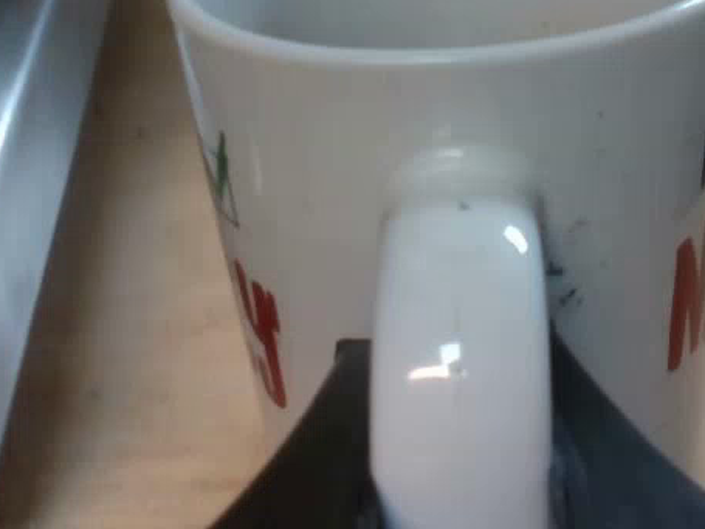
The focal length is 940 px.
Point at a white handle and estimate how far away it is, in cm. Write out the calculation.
Location: (457, 326)
Edges: (371, 370), (549, 370)
Size in pixels = 549 - 371 = 178 px
Real size ≈ 1.7 cm
Distance from the camera = focal length * real size / size in pixels = 940 * 1.7 / 178 = 9.0 cm
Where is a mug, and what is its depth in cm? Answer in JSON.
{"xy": [465, 78], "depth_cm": 10.8}
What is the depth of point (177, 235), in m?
0.24
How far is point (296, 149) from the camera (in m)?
0.12
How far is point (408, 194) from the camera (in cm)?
11.0
